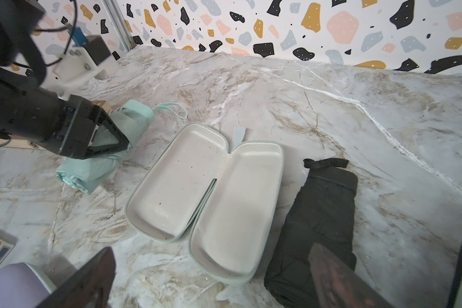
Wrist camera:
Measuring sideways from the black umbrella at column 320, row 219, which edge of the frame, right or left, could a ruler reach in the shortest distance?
Right
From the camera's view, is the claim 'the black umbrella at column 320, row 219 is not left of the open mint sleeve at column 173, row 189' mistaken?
No
